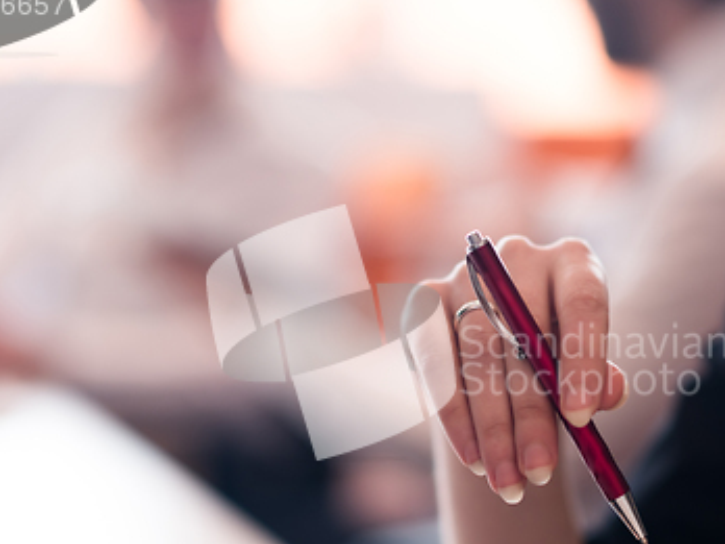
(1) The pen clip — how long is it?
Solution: about 0.046 m
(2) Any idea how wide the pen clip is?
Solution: about 0.005 m
